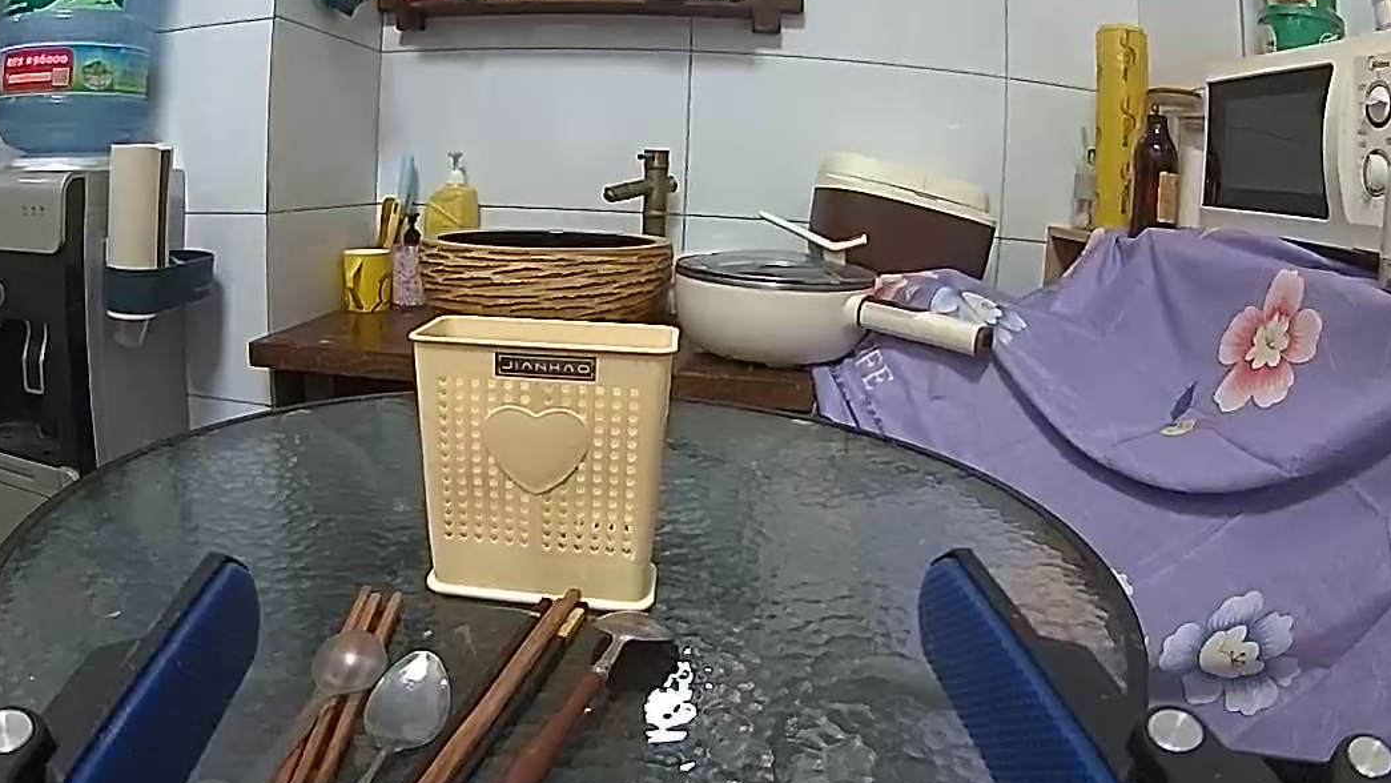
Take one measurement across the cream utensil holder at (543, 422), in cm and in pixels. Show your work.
Actual span: about 13.1 cm
Edge pixels: (424, 456), (661, 469)
Span in the image = sqrt((661 - 424)^2 + (469 - 456)^2) = 237 px
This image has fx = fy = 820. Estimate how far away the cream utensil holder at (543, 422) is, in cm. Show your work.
Distance from the camera = focal length * actual span / span in the image = 820 * 13.1 / 237 = 45.3 cm
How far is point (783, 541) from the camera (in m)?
0.554
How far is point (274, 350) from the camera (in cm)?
113.1
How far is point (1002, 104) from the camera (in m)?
1.337
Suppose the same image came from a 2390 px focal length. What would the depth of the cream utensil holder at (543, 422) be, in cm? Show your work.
Distance from the camera = focal length * actual span / span in the image = 2390 * 13.1 / 237 = 132.1 cm
